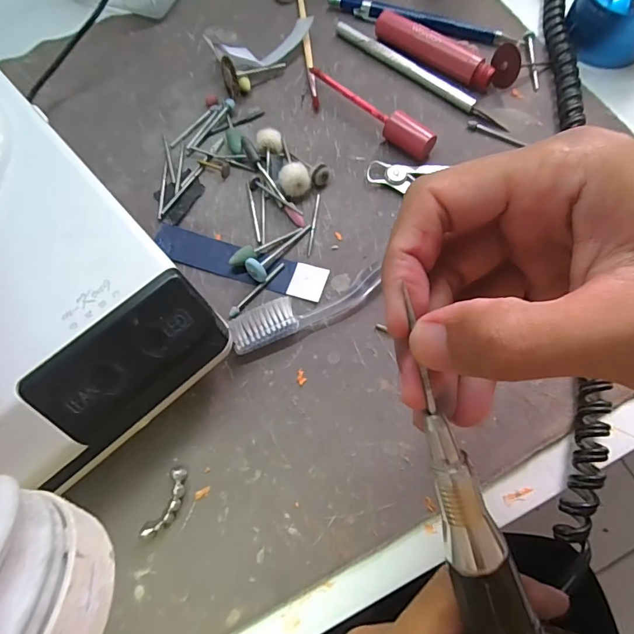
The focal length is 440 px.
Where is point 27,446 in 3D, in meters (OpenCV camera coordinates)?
(-0.107, 0.048, 0.163)

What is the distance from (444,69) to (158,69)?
198mm

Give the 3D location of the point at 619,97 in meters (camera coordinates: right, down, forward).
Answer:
(0.201, -0.146, 0.293)

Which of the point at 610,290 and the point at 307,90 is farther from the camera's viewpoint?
the point at 307,90

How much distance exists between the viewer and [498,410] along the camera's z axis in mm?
223

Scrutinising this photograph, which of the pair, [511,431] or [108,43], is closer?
[511,431]

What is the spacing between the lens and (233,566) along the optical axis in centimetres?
20.0

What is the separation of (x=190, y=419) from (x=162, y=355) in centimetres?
5.7

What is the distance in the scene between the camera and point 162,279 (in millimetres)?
178

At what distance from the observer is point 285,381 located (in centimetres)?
23.0

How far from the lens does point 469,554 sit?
0.140 meters

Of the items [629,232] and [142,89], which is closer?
[629,232]

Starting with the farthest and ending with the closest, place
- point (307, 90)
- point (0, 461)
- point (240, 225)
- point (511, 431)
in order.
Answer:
point (307, 90)
point (240, 225)
point (511, 431)
point (0, 461)

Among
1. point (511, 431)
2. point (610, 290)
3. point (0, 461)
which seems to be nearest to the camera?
point (610, 290)

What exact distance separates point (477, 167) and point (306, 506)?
164 millimetres

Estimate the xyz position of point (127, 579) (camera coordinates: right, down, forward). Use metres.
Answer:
(-0.085, 0.118, 0.199)

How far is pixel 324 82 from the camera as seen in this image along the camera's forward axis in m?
0.294

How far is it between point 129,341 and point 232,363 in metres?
0.067

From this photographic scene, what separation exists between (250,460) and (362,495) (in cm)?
5.6

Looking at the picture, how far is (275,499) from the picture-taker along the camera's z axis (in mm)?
210

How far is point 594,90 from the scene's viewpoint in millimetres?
294

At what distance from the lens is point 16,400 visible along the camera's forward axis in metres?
0.160

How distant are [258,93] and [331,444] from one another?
0.767 feet
